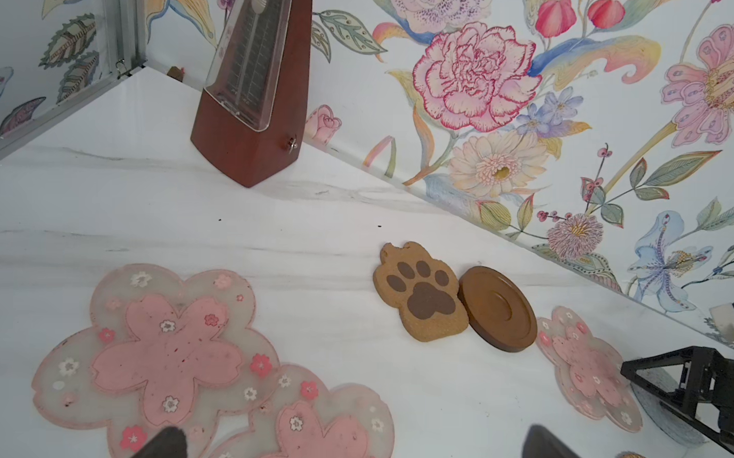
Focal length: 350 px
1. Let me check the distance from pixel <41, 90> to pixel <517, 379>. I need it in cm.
61.7 centimetres.
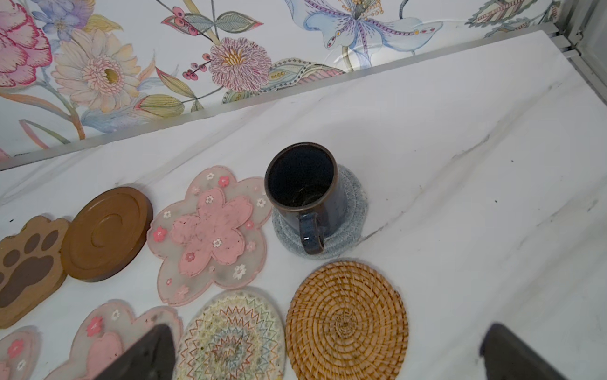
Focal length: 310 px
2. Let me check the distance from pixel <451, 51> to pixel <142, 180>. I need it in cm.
45.0 centimetres.
